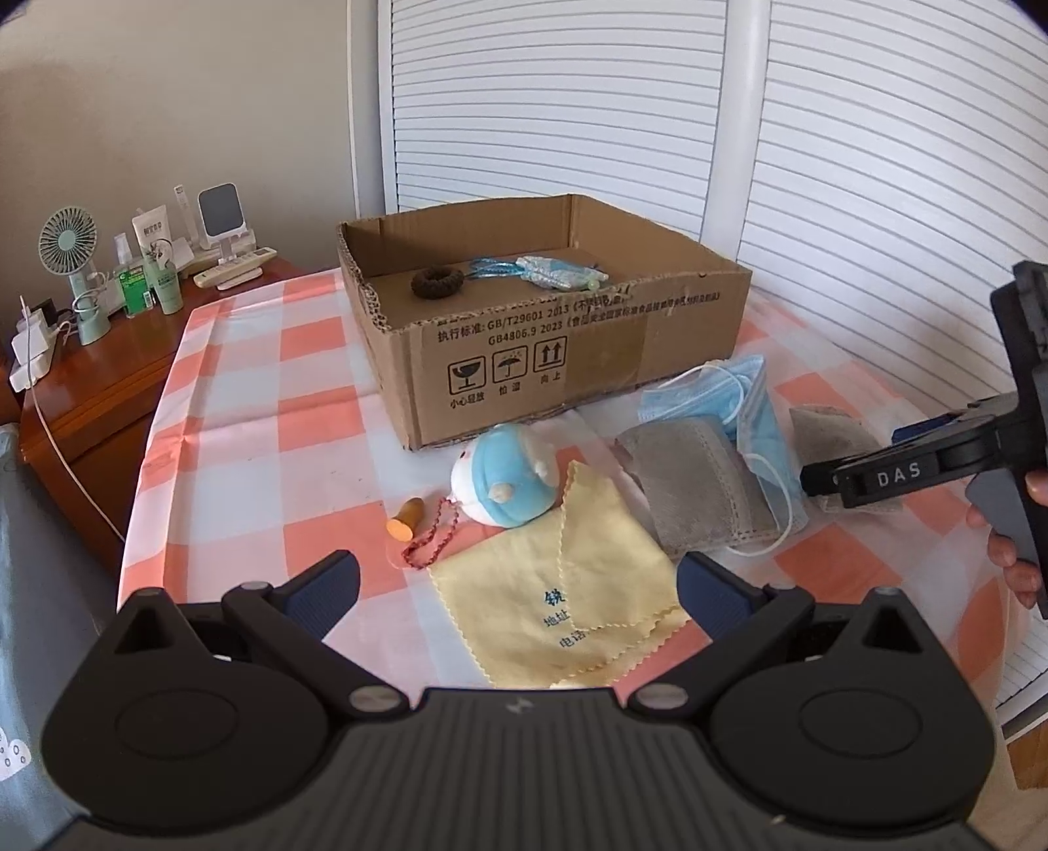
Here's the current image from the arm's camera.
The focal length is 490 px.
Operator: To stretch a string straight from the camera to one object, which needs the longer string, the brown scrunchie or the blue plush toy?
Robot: The brown scrunchie
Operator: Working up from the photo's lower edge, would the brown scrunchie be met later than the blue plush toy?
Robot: Yes
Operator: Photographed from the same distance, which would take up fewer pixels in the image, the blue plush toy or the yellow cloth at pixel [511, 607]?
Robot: The blue plush toy
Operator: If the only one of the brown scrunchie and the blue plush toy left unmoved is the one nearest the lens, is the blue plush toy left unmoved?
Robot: Yes
